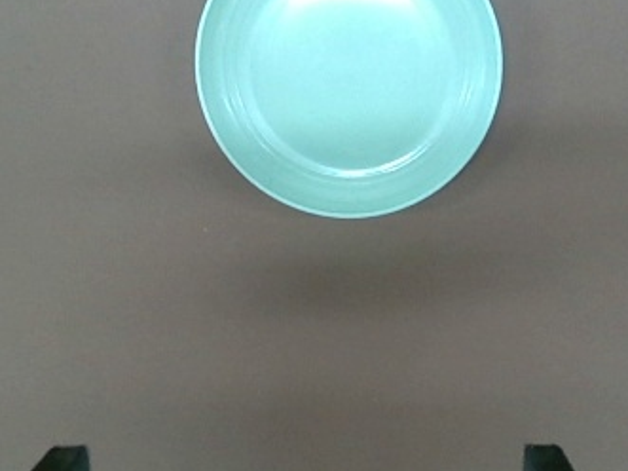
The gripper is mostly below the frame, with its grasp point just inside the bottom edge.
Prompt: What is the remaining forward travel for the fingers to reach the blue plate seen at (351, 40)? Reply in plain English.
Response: Estimated 0.334 m.

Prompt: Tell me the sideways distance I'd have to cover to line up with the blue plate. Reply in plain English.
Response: Just about 0.008 m to the right.

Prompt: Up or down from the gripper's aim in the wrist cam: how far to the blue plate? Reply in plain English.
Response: It's 0.127 m up.

